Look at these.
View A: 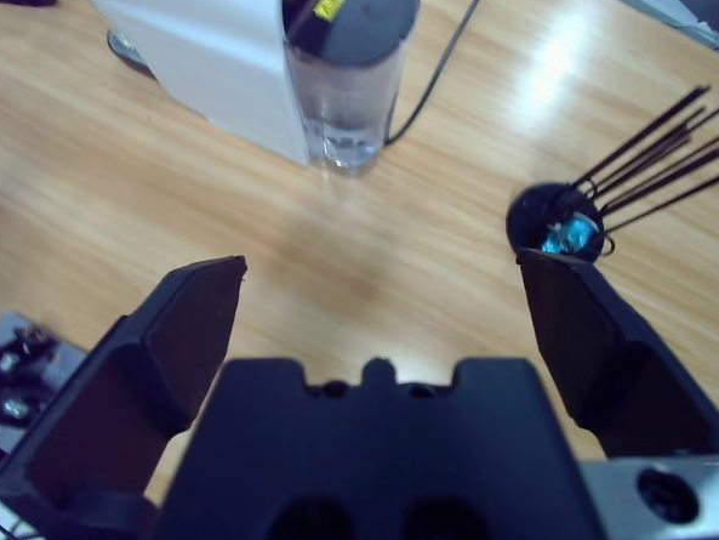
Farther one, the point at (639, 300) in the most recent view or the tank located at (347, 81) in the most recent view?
the point at (639, 300) in the most recent view

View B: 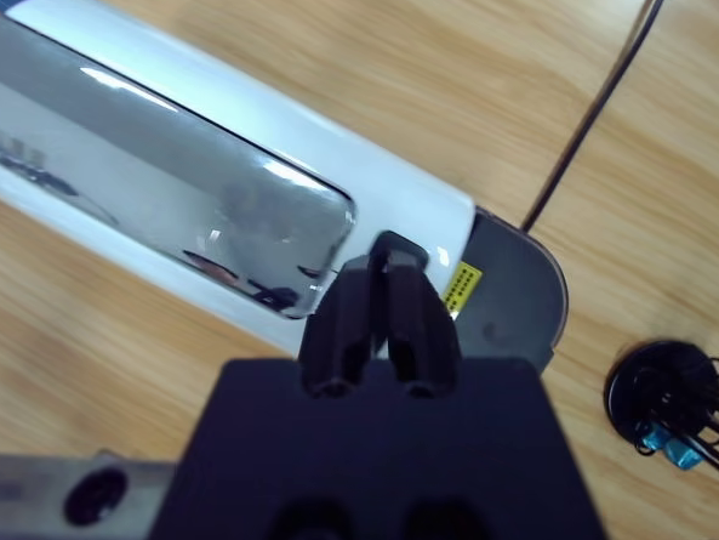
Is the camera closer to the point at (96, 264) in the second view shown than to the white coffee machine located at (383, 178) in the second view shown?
no

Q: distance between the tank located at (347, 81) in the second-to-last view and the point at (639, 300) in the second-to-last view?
approx. 15.2 inches

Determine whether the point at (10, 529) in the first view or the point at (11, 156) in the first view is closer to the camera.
the point at (10, 529) in the first view

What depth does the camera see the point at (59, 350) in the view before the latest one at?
approx. 14.0 inches

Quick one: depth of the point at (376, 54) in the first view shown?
approx. 9.7 inches

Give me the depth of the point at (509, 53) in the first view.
approx. 17.6 inches

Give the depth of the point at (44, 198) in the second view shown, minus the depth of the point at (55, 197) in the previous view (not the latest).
-10.1 inches

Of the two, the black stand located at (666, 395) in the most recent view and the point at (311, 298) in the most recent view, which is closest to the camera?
the point at (311, 298) in the most recent view

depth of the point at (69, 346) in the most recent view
approx. 15.0 inches

